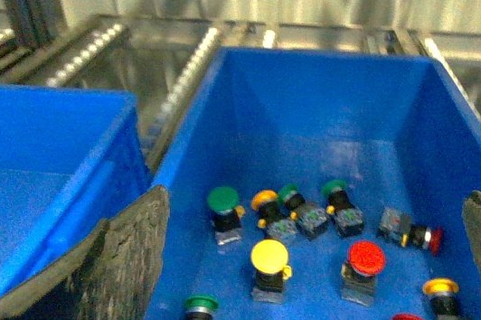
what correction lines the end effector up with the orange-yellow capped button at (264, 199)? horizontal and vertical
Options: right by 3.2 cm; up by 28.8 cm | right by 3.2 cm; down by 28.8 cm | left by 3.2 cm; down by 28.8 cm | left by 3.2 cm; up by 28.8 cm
left by 3.2 cm; down by 28.8 cm
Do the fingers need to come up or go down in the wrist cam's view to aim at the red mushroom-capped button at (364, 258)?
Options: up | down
down
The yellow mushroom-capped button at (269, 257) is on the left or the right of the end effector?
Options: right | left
left
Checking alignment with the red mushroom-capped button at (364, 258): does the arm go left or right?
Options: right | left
right
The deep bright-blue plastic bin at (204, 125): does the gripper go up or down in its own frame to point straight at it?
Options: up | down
down
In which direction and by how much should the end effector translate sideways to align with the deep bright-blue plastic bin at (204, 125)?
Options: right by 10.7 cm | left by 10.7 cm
left by 10.7 cm
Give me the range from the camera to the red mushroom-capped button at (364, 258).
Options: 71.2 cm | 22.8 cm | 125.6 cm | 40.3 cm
40.3 cm
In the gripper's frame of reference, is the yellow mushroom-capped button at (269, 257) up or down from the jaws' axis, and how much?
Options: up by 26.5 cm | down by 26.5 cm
down by 26.5 cm
